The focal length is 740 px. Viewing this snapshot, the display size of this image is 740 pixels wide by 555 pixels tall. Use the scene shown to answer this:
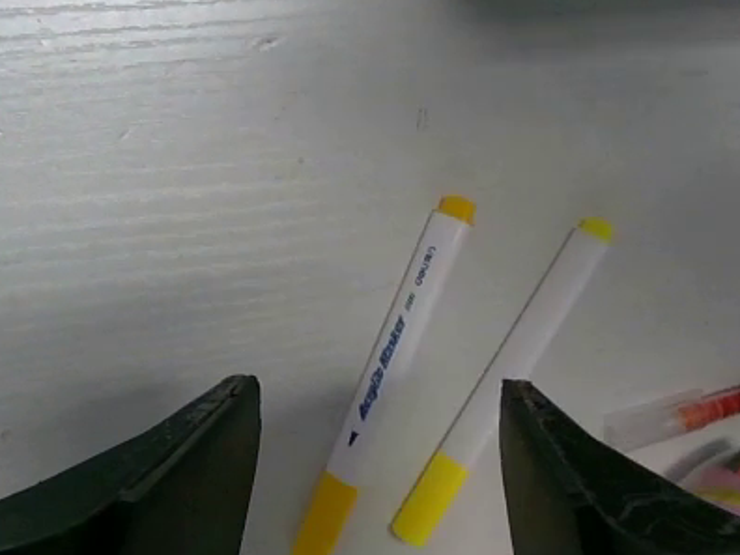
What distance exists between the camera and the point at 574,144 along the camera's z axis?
236mm

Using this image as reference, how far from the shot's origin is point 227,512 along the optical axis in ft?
0.398

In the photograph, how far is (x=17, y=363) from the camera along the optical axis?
191 millimetres

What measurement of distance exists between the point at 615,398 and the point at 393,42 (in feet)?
0.478

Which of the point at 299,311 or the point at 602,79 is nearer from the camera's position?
the point at 299,311

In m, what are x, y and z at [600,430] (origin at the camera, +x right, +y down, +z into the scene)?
(0.084, 0.055, 0.260)

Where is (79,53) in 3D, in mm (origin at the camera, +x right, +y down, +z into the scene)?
(-71, -55, 185)

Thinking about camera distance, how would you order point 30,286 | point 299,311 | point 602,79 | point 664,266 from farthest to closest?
1. point 664,266
2. point 602,79
3. point 299,311
4. point 30,286

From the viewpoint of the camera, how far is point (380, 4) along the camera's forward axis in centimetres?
20.7

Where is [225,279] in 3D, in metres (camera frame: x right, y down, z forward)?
(-0.040, 0.001, 0.206)

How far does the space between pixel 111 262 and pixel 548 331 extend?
13.9 centimetres

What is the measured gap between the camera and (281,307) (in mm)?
212

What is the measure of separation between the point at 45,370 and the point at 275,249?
0.068 metres

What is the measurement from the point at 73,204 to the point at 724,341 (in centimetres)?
23.0

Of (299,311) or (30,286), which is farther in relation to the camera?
(299,311)

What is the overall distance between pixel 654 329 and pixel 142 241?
177mm

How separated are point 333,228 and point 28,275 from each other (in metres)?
0.081

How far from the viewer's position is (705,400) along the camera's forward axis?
0.272 meters

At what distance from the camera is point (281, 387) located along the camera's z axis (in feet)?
0.710

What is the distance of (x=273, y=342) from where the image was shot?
213 mm

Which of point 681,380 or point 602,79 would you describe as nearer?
point 602,79

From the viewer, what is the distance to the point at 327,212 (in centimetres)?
21.2

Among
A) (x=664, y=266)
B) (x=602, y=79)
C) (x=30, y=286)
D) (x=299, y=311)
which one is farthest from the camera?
(x=664, y=266)
